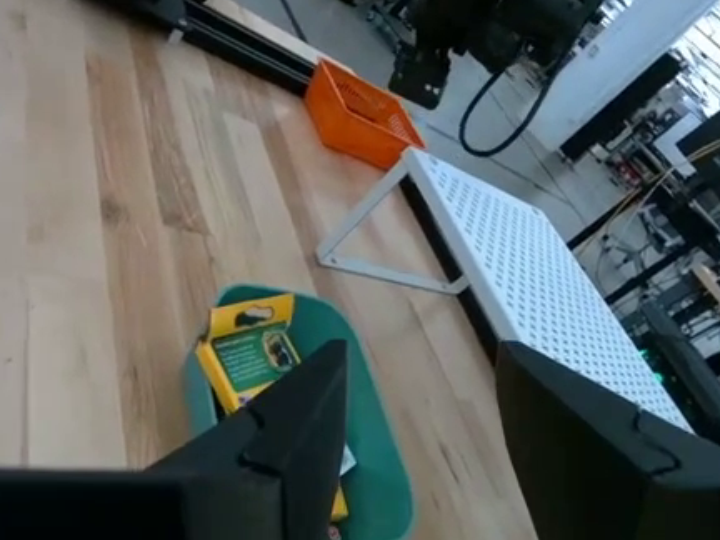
Give the depth of the point at <122, 294> relative to the camera. Round it.
=> Approximately 0.34 meters.
What depth would a depth sensor at the camera report for the point at <79, 320>? Round it.
=> Maybe 0.31 meters.
Where along the depth axis is the point at <667, 34>, counting from the camera? Round it.
=> Looks like 4.36 meters.
How far off is the point at <162, 70> from the point at <122, 294>? Round it.
=> 0.29 meters or so.
Estimate the camera's range to the point at <647, 209>. Round it.
=> Roughly 3.45 meters.
As seen in the photo, which lies farther from the camera: the point at <532, 485> or the point at <162, 70>?
=> That's the point at <162, 70>.
